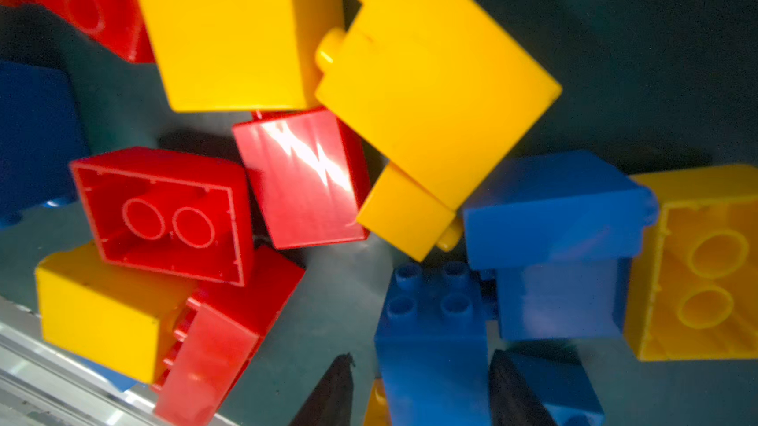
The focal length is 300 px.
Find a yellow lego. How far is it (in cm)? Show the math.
Location: (710, 274)
Edges: (717, 359), (725, 166)
Apparent size = sqrt((725 - 717)^2 + (359 - 166)^2) = 193 px
Physical size: about 5.3 cm
Depth = focal length * physical size / apparent size = 300 * 5.3 / 193 = 8.2 cm
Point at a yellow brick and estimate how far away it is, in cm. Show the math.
Location: (431, 82)
Edges: (357, 14), (509, 149)
Apparent size = sqrt((509 - 357)^2 + (149 - 14)^2) = 203 px
Physical size: about 3.9 cm
Depth = focal length * physical size / apparent size = 300 * 3.9 / 203 = 5.8 cm
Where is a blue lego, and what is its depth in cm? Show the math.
Location: (431, 348)
Edges: (376, 351), (487, 347)
Apparent size = sqrt((487 - 376)^2 + (351 - 347)^2) = 111 px
Physical size: about 3.1 cm
Depth = focal length * physical size / apparent size = 300 * 3.1 / 111 = 8.4 cm
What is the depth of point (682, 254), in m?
0.079
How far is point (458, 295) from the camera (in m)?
0.090
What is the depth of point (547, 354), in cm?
12.2
